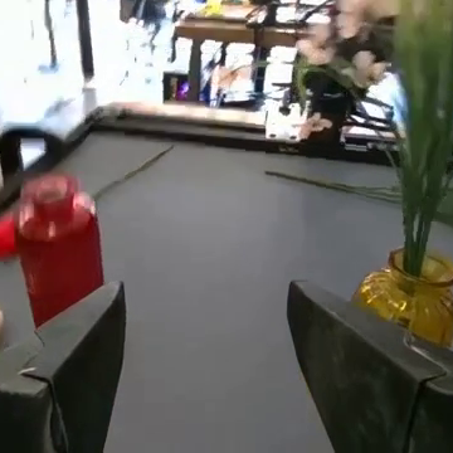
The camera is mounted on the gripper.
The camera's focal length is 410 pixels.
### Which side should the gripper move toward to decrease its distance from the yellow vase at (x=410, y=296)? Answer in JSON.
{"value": "right"}

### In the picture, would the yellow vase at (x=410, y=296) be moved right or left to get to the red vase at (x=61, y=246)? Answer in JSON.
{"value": "left"}

